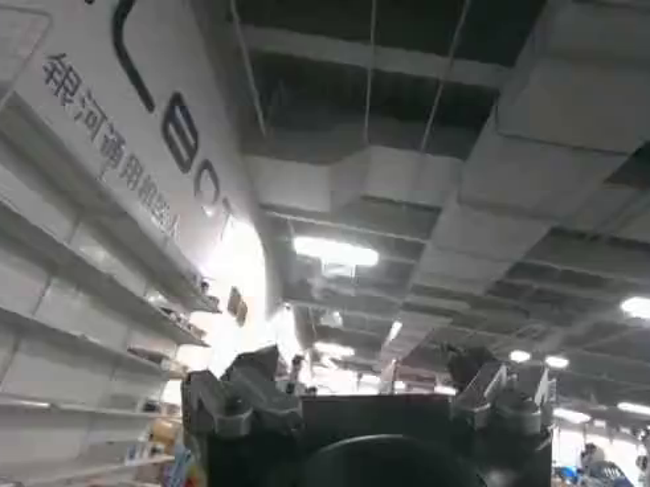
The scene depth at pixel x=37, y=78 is 1.9 metres.
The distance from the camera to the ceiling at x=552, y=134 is 2.7 metres.
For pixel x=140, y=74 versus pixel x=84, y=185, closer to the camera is pixel x=84, y=185.
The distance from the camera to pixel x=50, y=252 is 1.9 metres.
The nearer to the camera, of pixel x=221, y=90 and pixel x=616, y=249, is pixel x=221, y=90.
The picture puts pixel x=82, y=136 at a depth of 2.2 metres.
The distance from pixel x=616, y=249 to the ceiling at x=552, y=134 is 2.3 metres.
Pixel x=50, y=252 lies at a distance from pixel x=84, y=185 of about 0.3 metres.
